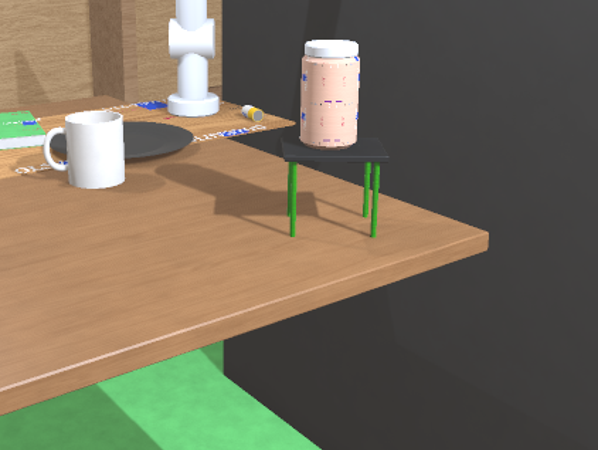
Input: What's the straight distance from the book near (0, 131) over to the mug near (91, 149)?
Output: 0.34 m
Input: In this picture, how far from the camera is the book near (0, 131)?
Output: 1.46 m
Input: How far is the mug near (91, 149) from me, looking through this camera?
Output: 1.22 m
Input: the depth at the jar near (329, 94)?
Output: 1.03 m
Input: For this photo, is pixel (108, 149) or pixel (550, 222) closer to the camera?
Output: Pixel (108, 149)
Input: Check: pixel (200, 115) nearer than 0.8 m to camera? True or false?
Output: False
